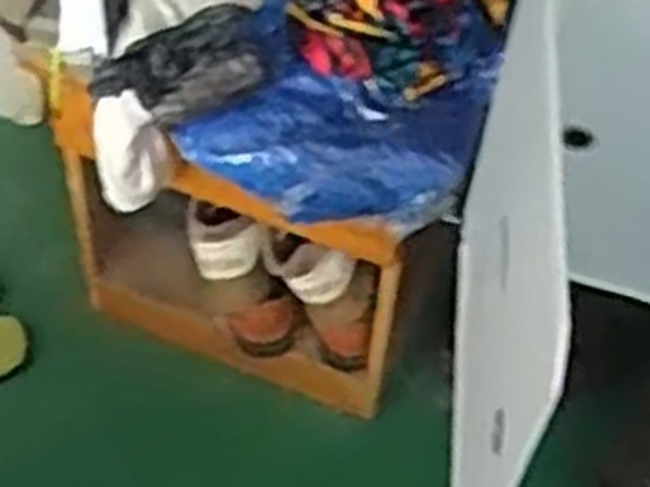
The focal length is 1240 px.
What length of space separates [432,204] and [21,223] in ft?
2.888

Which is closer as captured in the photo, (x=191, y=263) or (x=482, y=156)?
(x=482, y=156)

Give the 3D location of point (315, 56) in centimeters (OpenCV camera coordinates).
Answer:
(-0.9, -17.4, 115.2)

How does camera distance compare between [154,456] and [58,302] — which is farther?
[58,302]

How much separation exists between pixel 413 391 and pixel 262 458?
8.08 inches

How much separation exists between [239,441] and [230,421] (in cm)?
3.2

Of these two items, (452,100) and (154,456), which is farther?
(154,456)

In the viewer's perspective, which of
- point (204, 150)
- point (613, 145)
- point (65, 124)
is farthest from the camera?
point (65, 124)

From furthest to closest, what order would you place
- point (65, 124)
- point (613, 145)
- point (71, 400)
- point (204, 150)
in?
point (71, 400)
point (65, 124)
point (204, 150)
point (613, 145)

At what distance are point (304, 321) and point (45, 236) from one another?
1.570 ft

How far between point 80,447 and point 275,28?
0.668 m

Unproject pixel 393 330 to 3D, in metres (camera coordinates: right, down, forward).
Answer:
(0.084, 0.107, 1.527)

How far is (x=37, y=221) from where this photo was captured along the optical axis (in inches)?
70.94

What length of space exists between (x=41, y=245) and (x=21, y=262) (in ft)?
0.121

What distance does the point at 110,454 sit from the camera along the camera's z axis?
1564 millimetres

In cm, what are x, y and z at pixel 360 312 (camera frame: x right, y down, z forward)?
(4.1, 8.0, 146.5)

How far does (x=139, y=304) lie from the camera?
1.568 m

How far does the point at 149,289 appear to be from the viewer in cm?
152.5

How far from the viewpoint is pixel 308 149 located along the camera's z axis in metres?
1.087

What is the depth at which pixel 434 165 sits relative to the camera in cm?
106.8

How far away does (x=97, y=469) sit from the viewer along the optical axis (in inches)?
61.18

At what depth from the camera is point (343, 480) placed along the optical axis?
1.521 metres

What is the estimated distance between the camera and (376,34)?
1117 millimetres
